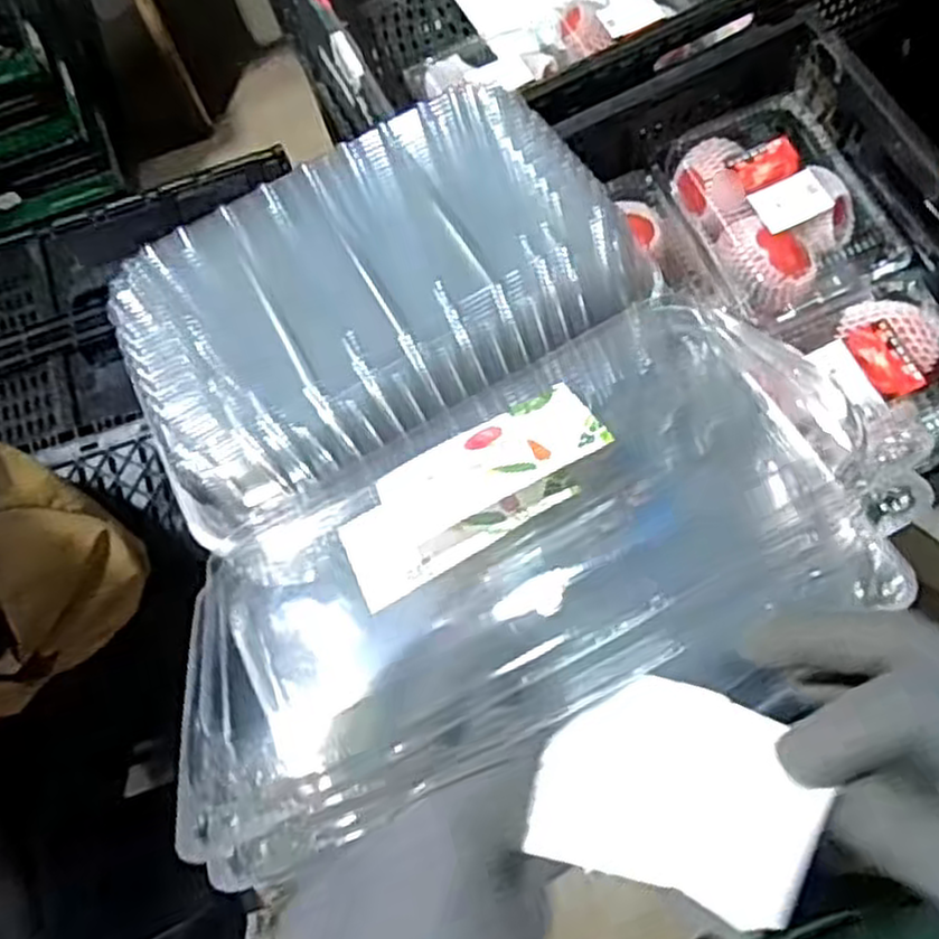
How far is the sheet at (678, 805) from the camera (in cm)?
27.7
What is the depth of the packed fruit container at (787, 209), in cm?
74.3
